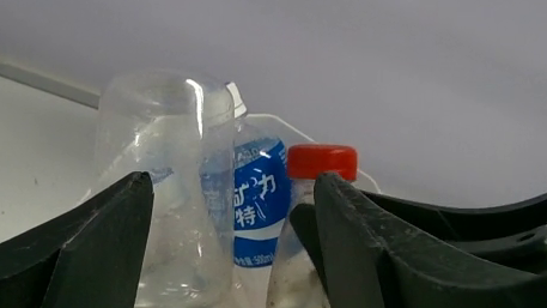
Measure how far the blue-labelled bottle at [259, 194] is from the gripper's fingertips. Answer in centimeters.
14.9 centimeters
